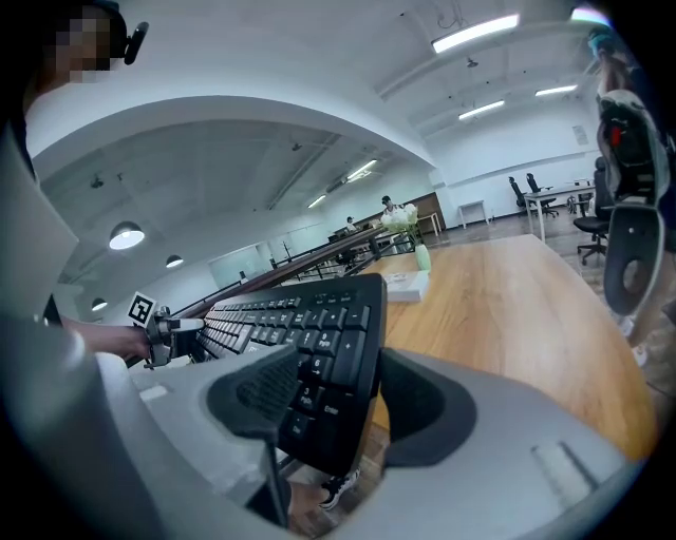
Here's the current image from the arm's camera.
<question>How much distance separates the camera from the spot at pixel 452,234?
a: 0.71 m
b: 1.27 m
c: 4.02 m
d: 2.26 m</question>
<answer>c</answer>
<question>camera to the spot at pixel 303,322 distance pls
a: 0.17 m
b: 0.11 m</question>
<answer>b</answer>
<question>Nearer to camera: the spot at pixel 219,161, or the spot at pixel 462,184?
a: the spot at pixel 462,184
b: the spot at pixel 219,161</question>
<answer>b</answer>
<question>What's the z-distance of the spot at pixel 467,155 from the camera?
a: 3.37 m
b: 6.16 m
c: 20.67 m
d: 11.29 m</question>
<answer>a</answer>
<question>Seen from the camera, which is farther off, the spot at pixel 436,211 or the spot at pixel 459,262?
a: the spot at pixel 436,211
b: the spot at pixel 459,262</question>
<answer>a</answer>
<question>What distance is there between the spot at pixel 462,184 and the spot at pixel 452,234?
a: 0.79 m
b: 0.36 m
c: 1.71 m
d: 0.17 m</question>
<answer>c</answer>
